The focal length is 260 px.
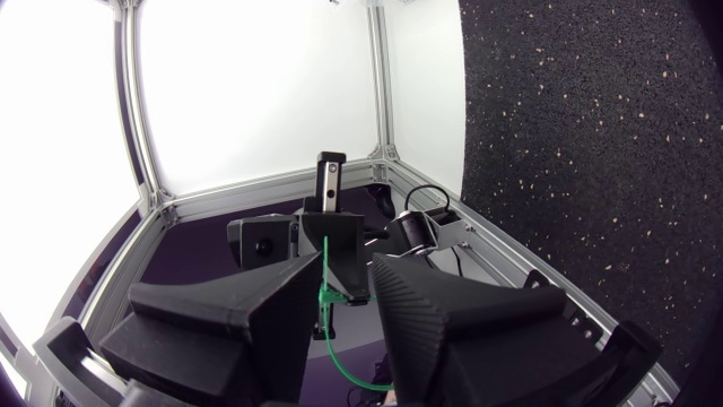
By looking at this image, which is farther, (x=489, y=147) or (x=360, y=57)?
(x=360, y=57)

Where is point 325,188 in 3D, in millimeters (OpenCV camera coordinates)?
(-20, -2, 202)

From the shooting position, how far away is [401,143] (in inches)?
28.98

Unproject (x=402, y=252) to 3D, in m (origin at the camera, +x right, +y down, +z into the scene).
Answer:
(0.087, 0.104, 0.417)

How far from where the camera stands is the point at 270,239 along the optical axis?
21.3 cm

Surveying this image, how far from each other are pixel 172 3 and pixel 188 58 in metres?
0.207

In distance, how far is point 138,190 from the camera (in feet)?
1.854

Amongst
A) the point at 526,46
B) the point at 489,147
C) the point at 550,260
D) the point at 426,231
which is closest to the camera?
the point at 526,46

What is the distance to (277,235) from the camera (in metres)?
0.215

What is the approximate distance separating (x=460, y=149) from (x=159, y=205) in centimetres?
83.5

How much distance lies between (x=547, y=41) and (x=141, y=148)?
3.086 ft

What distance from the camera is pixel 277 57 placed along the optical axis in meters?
0.637

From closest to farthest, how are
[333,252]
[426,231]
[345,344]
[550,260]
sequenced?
[333,252] < [550,260] < [426,231] < [345,344]

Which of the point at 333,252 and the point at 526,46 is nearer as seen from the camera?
the point at 333,252

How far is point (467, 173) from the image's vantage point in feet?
1.502

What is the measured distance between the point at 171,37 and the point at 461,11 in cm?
75.5

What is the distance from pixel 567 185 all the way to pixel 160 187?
38.47 inches

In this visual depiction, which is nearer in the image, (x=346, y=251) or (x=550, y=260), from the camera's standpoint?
(x=346, y=251)

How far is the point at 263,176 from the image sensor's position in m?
0.759

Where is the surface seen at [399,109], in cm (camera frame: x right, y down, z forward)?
(13.8, -23.2, 69.9)

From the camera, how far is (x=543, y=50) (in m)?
0.222

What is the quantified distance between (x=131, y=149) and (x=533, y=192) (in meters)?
0.949

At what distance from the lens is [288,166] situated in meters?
0.770
